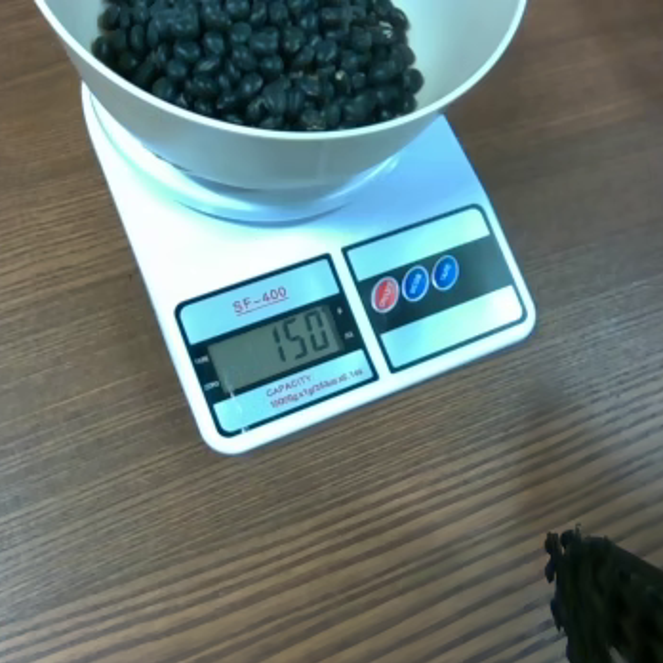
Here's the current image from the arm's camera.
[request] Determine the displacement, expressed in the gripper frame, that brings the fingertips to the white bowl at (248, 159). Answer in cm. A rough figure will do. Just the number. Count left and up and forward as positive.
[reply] +1, +4, +12
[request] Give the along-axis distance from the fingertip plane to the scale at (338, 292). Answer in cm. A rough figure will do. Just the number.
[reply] 17
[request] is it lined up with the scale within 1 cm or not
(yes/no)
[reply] no
